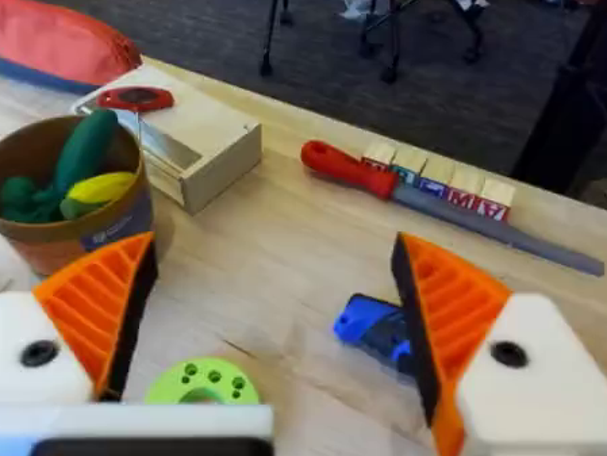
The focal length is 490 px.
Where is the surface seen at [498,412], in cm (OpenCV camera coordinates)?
(4.0, 3.8, 10.6)

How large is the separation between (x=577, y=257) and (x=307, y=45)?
2091 mm

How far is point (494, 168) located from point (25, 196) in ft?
5.684

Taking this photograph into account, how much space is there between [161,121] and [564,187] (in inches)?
53.15

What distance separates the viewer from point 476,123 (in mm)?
2021

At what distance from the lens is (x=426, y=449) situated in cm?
36.8

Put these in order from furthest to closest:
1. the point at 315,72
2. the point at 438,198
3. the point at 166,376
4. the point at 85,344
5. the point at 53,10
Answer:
the point at 315,72
the point at 53,10
the point at 438,198
the point at 166,376
the point at 85,344

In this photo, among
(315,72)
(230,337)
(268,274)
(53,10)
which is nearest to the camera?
(230,337)

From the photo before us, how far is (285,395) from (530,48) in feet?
8.194

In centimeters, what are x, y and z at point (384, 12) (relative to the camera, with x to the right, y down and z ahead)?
(41.2, -110.6, 256.0)

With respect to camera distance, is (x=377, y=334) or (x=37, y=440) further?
(x=377, y=334)

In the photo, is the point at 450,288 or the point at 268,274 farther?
the point at 268,274

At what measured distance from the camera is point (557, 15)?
2.619 m

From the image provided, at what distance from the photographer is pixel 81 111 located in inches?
20.91

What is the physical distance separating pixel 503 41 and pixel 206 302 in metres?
2.458

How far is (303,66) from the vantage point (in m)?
2.232

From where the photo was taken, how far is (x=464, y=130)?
1993 millimetres

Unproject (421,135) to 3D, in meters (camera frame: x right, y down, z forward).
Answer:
(0.453, -0.358, 1.959)

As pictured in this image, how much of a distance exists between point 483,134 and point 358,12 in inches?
41.35

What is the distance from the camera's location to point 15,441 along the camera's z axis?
9.3cm

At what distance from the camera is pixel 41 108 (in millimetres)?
608

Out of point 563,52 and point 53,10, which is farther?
point 563,52

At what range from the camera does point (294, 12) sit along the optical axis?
2561mm
